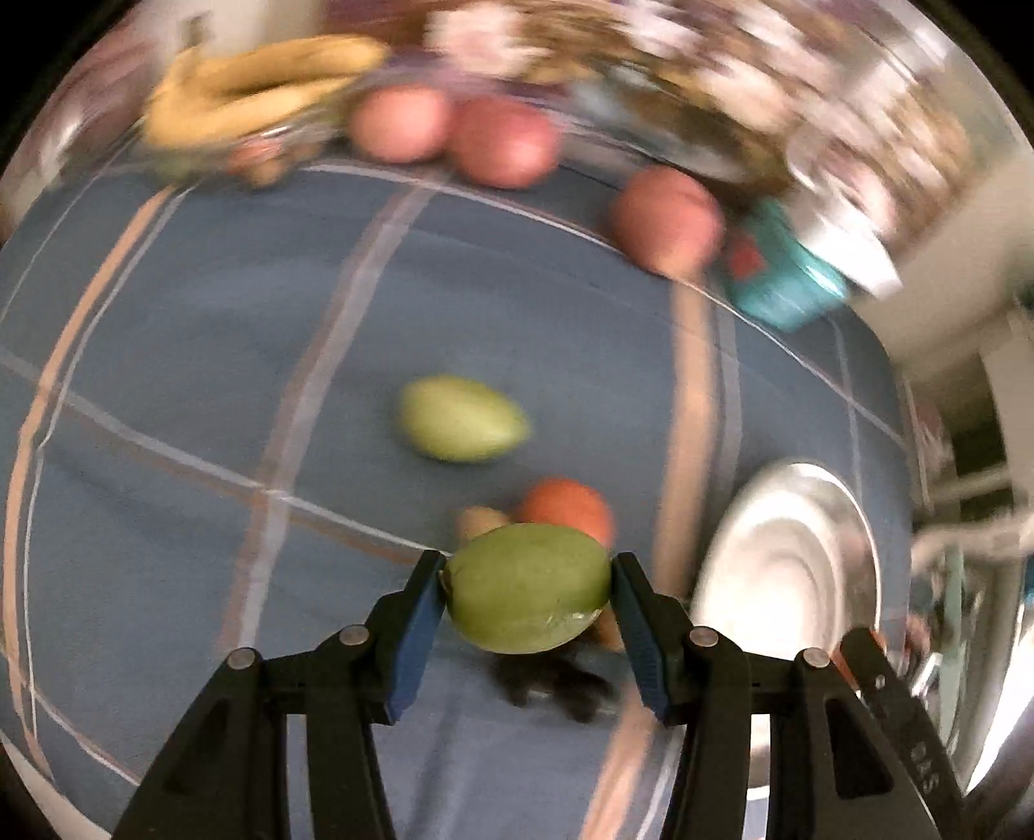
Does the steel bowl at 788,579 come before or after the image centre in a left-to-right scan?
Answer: after
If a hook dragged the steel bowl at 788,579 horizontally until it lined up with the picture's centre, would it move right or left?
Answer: left
